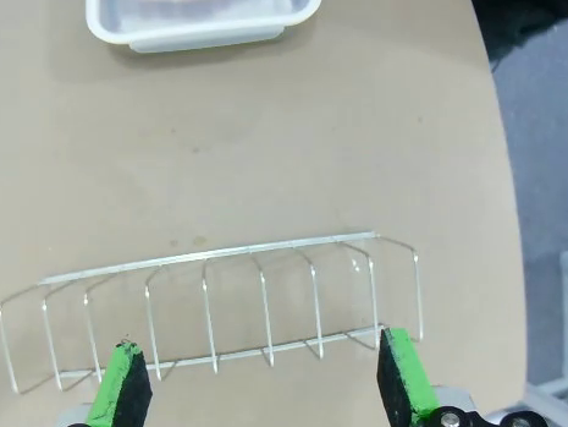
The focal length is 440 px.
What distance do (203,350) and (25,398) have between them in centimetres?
19.3

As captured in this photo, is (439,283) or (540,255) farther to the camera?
(540,255)

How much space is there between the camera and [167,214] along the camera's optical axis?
38.4 centimetres

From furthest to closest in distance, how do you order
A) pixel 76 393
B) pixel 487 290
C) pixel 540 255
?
pixel 540 255
pixel 487 290
pixel 76 393

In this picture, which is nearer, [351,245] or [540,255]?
[351,245]

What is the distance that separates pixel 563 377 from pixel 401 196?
1606 mm

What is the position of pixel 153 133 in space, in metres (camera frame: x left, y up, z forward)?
(0.118, 0.074, 0.388)

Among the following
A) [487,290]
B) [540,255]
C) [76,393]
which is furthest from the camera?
[540,255]

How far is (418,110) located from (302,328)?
9.22 inches

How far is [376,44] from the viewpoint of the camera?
41.3 cm

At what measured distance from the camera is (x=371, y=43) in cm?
41.2

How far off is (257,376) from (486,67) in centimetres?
38.9

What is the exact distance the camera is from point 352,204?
397 millimetres

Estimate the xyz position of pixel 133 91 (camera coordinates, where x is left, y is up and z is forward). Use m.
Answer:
(0.140, 0.116, 0.390)

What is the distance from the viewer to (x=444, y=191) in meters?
0.407

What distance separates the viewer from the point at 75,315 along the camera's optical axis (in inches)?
14.48

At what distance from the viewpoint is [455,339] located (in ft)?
1.304

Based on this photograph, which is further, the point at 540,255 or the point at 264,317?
the point at 540,255

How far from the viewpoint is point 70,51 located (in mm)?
389

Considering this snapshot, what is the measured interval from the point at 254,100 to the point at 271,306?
0.610 feet

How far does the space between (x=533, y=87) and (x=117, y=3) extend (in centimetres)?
160.9

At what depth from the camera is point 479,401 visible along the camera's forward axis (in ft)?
1.299

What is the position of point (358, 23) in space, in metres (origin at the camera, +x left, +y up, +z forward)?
(-0.074, 0.190, 0.413)
